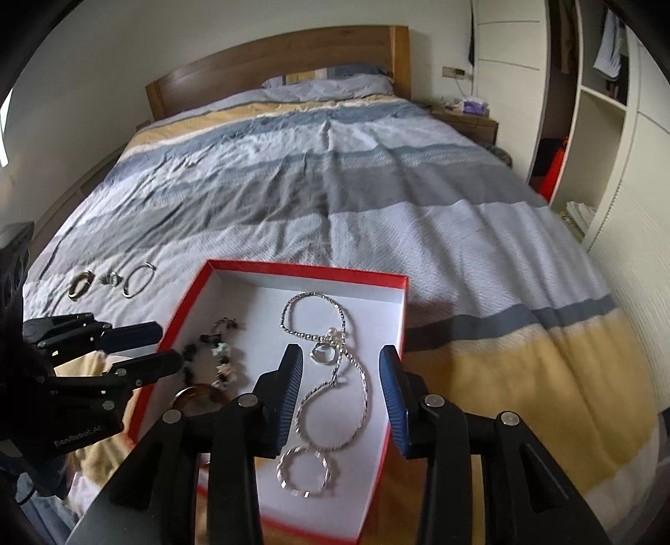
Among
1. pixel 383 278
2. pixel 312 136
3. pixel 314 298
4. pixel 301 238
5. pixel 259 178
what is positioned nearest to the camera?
pixel 383 278

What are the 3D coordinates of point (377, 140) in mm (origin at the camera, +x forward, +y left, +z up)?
(544, -88, 347)

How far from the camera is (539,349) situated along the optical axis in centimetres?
16.6

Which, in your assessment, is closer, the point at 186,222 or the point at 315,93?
the point at 186,222

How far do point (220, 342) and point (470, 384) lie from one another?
221 mm

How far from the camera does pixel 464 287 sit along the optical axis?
228mm

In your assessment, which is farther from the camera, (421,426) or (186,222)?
(186,222)

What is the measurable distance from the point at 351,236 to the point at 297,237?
0.064 metres

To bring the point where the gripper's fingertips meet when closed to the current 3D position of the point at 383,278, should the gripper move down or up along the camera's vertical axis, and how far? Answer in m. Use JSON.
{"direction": "up", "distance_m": 0.042}

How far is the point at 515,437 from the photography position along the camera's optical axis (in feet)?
0.177

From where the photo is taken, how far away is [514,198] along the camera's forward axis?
32.4 centimetres

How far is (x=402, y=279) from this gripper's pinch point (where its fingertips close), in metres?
0.100

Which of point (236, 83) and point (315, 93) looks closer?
point (315, 93)

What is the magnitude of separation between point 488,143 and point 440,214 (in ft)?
4.795

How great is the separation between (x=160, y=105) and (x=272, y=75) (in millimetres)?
894

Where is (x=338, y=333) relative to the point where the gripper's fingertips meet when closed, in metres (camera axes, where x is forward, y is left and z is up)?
(0.090, 0.003, -0.005)

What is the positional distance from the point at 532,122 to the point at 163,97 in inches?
92.77

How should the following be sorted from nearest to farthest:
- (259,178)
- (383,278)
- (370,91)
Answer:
1. (383,278)
2. (259,178)
3. (370,91)

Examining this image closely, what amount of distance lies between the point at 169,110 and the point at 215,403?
207.8 cm

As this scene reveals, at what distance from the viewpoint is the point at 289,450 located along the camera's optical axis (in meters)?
0.162

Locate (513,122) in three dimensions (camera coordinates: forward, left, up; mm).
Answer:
(992, -969, 916)

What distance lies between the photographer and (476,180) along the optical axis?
36.4 cm

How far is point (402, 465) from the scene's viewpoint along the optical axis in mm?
143

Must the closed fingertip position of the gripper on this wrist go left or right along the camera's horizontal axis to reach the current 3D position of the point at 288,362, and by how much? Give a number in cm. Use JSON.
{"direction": "left", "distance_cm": 2.3}

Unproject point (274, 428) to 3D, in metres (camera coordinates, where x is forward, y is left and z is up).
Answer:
(0.068, 0.020, -0.043)

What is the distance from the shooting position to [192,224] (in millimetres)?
373

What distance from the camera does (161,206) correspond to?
0.453m
